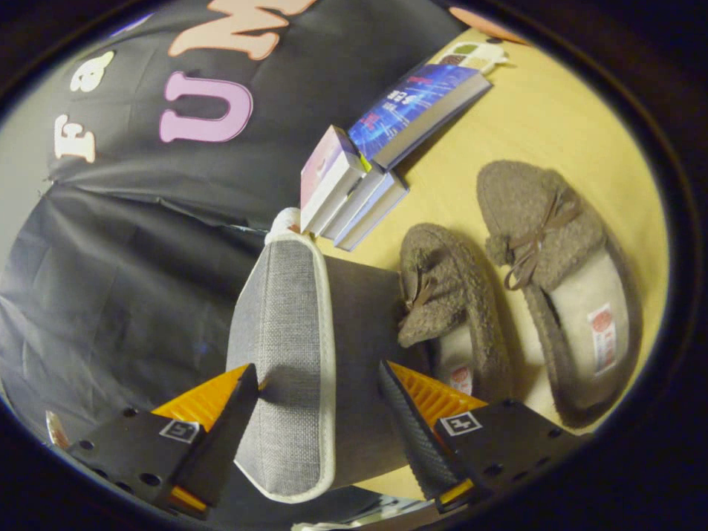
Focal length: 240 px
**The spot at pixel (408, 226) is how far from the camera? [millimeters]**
Approximately 318 mm

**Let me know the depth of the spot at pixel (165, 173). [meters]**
Approximately 0.666 m

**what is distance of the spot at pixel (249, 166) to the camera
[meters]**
Approximately 0.747 m

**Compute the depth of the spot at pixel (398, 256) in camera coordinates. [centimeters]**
Approximately 31.8 cm

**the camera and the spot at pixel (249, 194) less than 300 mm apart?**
Nope

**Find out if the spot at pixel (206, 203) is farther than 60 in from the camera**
Nope

